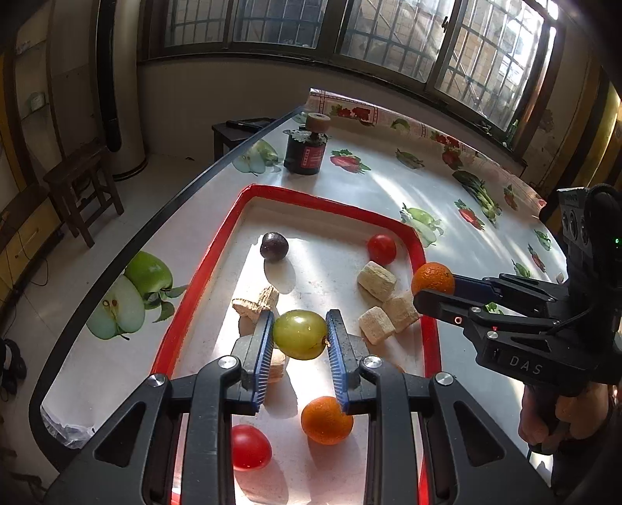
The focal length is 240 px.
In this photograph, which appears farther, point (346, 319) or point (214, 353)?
point (346, 319)

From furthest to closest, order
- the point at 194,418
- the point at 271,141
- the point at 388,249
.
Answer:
the point at 271,141 → the point at 388,249 → the point at 194,418

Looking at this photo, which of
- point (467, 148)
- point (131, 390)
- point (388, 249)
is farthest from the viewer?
point (467, 148)

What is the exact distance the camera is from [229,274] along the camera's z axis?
0.211 metres

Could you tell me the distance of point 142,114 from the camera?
1372mm

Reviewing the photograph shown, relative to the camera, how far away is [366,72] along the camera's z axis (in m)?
1.015

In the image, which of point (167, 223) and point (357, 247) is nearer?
point (167, 223)

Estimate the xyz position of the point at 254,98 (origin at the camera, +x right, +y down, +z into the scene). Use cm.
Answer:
(-27.1, -95.6, 122.2)

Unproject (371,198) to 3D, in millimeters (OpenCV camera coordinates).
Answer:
(109, -85, 342)

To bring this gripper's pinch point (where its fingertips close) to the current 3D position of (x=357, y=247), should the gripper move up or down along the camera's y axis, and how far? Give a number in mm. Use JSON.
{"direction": "up", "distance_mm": 43}

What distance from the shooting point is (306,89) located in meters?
1.122

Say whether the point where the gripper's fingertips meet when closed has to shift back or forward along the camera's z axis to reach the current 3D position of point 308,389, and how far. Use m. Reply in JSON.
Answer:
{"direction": "forward", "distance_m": 0.028}

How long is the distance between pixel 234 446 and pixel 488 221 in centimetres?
57.3

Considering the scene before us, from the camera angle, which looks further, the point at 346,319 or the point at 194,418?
the point at 346,319

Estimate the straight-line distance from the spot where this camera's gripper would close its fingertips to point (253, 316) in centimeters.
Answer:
5.4

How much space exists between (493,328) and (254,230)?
0.231 meters

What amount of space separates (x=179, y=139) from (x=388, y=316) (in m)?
1.911

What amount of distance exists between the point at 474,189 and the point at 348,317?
1.697 feet

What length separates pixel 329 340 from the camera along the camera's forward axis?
109mm

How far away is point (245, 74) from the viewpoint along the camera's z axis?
1116mm

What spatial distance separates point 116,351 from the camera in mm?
135

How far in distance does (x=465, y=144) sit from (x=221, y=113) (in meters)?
1.442

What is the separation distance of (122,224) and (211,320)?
4.633ft

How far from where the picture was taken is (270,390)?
15.3 cm

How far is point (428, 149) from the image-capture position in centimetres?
52.5

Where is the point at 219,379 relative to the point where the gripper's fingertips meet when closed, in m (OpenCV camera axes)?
(-0.026, 0.006, -0.063)

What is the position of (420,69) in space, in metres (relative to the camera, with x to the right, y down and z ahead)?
(0.730, -1.112, 0.974)
